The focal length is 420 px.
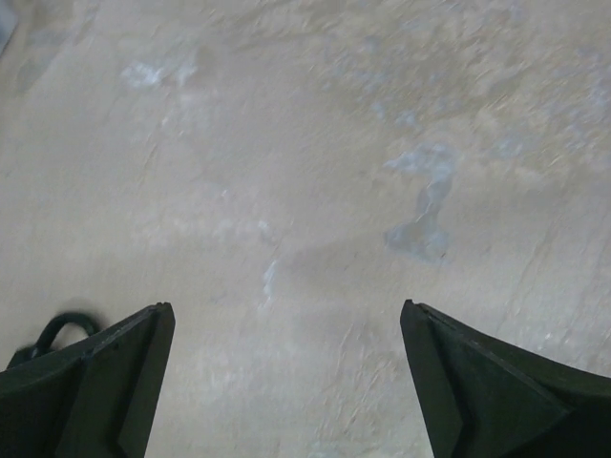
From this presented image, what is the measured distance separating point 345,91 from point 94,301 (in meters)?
0.191

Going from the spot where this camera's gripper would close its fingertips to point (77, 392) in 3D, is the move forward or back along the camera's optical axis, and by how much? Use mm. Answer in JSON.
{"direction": "back", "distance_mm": 69}

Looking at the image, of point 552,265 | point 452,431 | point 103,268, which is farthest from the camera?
point 103,268

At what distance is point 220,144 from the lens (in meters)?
0.223

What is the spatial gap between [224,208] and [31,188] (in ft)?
0.419

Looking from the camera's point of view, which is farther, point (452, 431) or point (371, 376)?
point (371, 376)

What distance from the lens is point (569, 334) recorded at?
19.8 cm

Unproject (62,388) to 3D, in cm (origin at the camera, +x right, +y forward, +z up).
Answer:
(-4.5, 7.4, -2.9)

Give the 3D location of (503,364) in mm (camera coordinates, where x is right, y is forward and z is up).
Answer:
(41, 86, -28)

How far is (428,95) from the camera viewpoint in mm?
200

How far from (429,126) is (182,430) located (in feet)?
0.729

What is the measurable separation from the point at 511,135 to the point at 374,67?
7.2 cm

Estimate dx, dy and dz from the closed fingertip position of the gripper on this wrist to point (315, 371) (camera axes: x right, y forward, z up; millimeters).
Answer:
(12, 78, -50)

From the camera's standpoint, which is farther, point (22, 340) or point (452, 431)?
point (22, 340)

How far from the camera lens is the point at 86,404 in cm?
8.2

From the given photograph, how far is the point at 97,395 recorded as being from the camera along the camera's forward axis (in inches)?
3.43

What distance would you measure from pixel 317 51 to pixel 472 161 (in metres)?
0.093

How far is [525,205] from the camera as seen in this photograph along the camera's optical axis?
7.74 inches

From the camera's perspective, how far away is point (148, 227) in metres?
0.236

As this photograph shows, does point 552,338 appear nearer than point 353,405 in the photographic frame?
Yes

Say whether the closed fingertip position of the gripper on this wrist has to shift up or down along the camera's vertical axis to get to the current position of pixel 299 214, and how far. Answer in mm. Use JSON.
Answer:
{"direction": "up", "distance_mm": 36}

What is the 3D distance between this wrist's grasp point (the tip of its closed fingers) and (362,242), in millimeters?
77

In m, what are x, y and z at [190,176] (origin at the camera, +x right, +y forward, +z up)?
(-0.064, 0.228, 0.029)

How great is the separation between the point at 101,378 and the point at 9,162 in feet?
0.742

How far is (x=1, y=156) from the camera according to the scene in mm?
251

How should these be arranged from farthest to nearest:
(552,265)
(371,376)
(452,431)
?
1. (371,376)
2. (552,265)
3. (452,431)

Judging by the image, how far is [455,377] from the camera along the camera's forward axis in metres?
0.102
